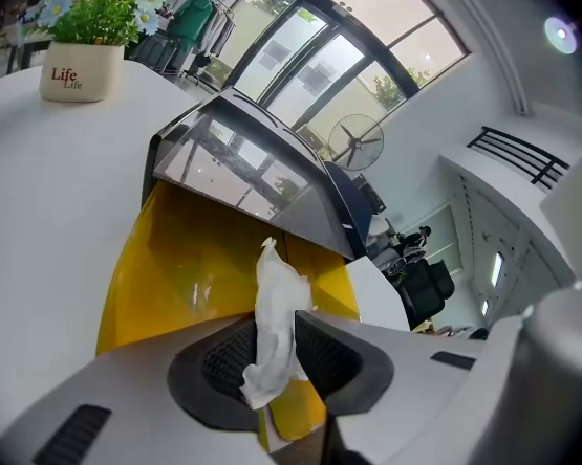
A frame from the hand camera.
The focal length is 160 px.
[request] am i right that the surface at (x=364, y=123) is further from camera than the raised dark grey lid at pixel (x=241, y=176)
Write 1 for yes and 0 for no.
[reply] 1
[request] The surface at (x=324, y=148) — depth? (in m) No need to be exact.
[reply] Approx. 2.44 meters
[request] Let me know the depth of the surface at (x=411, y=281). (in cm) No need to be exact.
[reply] Approx. 105 centimeters
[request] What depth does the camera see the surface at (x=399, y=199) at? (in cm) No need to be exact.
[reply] Approx. 300 centimeters
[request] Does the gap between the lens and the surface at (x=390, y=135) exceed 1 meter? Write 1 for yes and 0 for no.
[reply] 1
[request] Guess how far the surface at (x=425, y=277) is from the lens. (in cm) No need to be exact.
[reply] Approx. 103 centimeters
